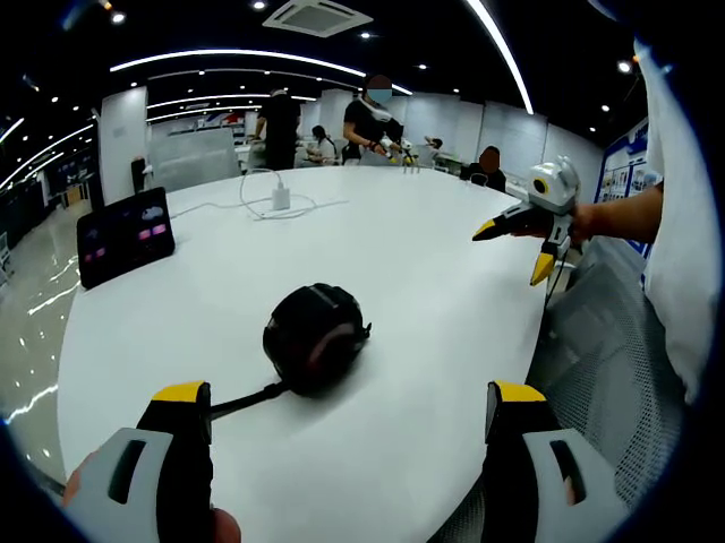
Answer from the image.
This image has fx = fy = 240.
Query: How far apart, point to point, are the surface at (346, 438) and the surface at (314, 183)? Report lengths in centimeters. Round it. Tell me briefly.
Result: The 3D distance between the surface at (346, 438) and the surface at (314, 183) comes to 90 cm.
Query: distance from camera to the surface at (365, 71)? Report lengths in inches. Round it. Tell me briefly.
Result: Measured from the camera, the surface at (365, 71) is 153 in away.
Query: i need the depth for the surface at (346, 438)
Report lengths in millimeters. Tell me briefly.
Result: The distance from the camera to the surface at (346, 438) is 163 mm.
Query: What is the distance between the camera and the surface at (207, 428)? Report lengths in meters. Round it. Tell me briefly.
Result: The surface at (207, 428) has a depth from the camera of 0.07 m.
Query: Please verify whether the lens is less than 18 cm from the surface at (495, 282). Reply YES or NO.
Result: NO
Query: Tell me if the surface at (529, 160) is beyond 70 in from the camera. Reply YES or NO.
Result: YES
